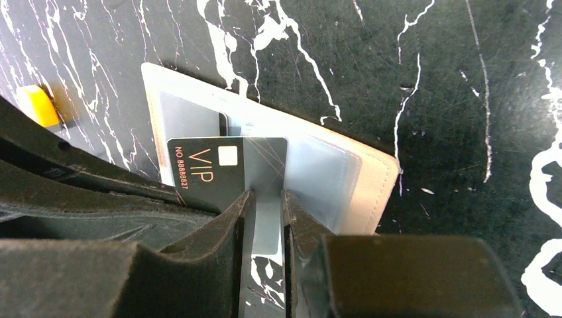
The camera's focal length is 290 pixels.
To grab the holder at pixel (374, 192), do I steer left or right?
right
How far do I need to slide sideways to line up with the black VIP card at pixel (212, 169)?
left by 1.1 in
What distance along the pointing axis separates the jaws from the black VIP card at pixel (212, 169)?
roughly 0.3 in
